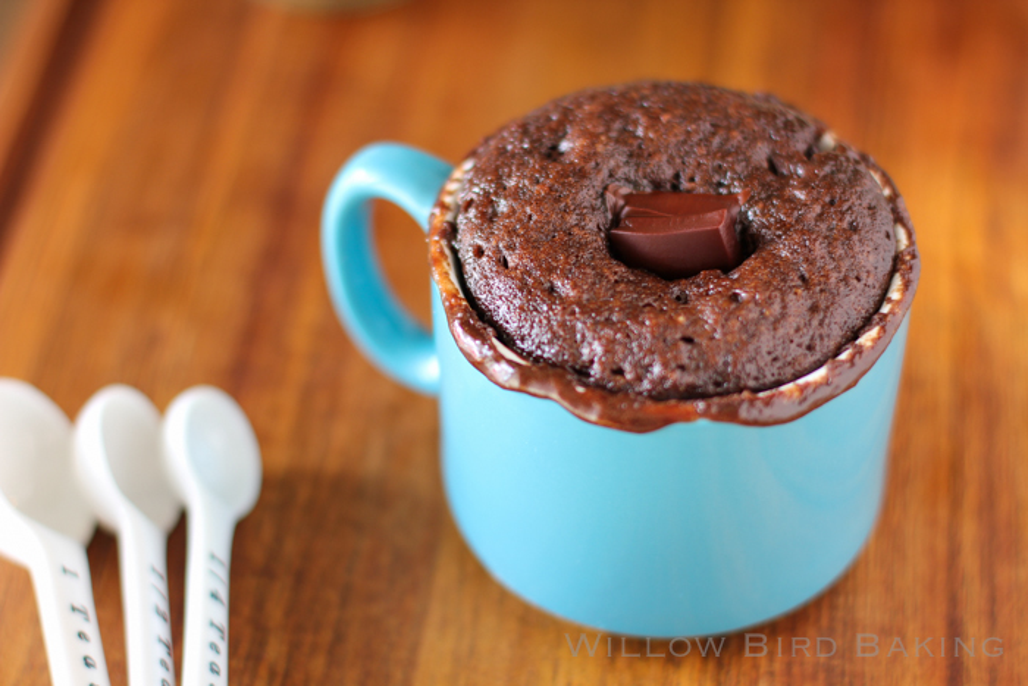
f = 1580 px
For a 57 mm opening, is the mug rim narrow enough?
no
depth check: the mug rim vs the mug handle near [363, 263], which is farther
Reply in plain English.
Seen from the camera, of the mug rim and the mug handle near [363, 263] the further one is the mug handle.
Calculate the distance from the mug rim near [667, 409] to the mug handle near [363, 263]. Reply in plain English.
Taking depth into account, the mug rim near [667, 409] and the mug handle near [363, 263] are 94 mm apart.
